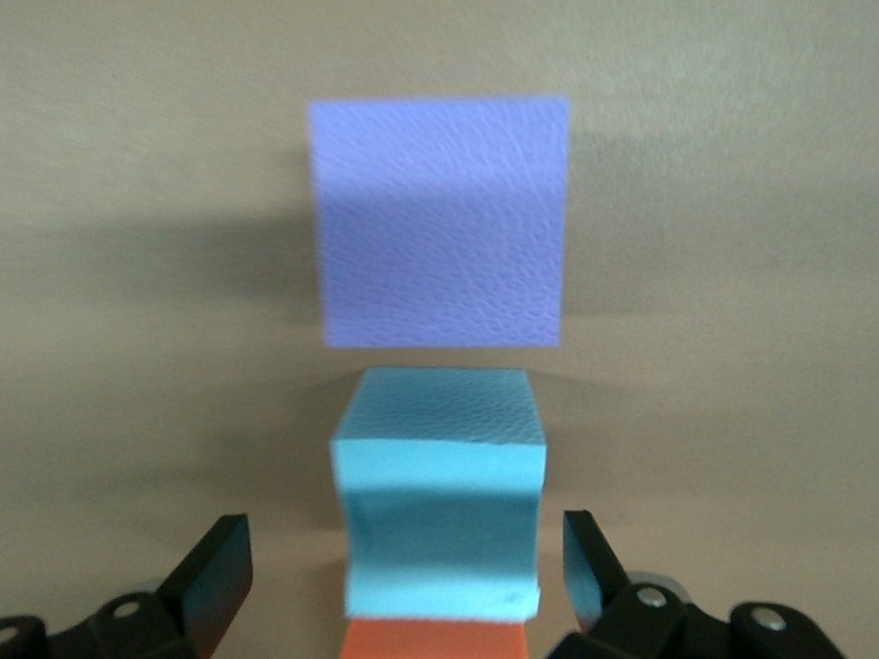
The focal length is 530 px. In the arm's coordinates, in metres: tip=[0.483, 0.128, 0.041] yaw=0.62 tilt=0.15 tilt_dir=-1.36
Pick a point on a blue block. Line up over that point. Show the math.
Blue block: pixel (437, 446)
Spot straight below the gripper: (407, 525)
Gap right in the picture ≈ 0.010 m
Gap up in the picture ≈ 0.031 m
Picture right, in the arm's axes = (cos(yaw), sin(yaw)) = (cos(0.62), sin(0.62)) = (0.814, 0.581)
Picture up, in the arm's axes = (-sin(yaw), cos(yaw)) = (-0.581, 0.814)
Move = gap right × picture right + gap up × picture up = 0.010 × (0.814, 0.581) + 0.031 × (-0.581, 0.814) = (-0.010, 0.031) m
Goal = tip + move = (0.483, 0.128) + (-0.010, 0.031) = (0.473, 0.159) m
Length of the move = √((-0.010)² + 0.031²) = 0.033 m
Lined up before the move (within 0.02 m)? 0.033 ≥ 0.02, so no
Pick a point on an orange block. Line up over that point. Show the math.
Orange block: pixel (371, 639)
Spot straight below the gripper: (407, 525)
Gap right in the picture ≈ -0.015 m
Gap up in the picture ≈ -0.052 m
Picture right, in the arm's axes = (cos(yaw), sin(yaw)) = (cos(0.62), sin(0.62)) = (0.814, 0.581)
Picture up, in the arm's axes = (-sin(yaw), cos(yaw)) = (-0.581, 0.814)
Move = gap right × picture right + gap up × picture up = -0.015 × (0.814, 0.581) + (-0.052) × (-0.581, 0.814) = (0.018, -0.051) m
Goal = tip + move = (0.483, 0.128) + (0.018, -0.051) = (0.501, 0.077) m
Length of the move = √(0.018² + (-0.051)²) = 0.054 m
Lined up before the move (within 0.02 m)? 0.054 ≥ 0.02, so no
